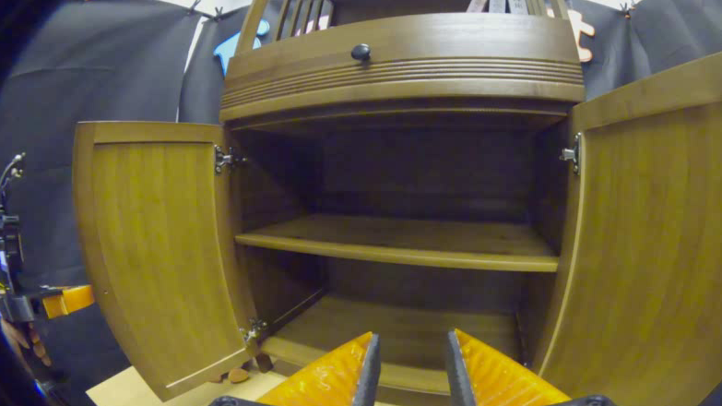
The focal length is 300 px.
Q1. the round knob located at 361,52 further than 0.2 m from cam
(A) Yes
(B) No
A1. A

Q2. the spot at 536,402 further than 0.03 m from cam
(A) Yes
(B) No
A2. A

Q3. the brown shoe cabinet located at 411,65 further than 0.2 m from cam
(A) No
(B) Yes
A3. B

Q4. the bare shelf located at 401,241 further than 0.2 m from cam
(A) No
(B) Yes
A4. B

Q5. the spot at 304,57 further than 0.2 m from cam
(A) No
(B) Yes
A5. B

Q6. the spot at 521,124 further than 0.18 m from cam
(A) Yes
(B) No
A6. A

